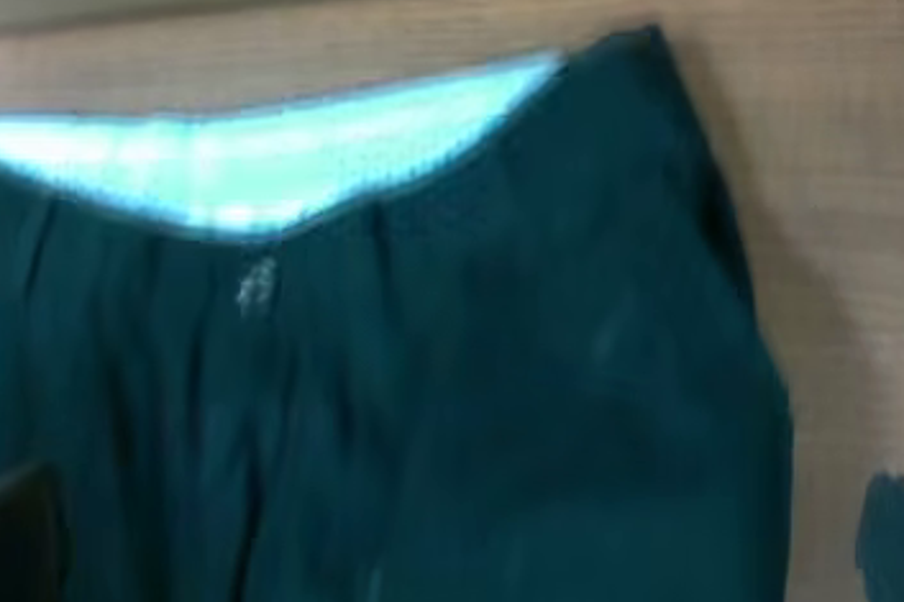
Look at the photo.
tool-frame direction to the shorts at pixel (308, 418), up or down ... down
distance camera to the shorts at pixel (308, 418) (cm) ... 31.4
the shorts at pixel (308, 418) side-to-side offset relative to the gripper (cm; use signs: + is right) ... -6.6
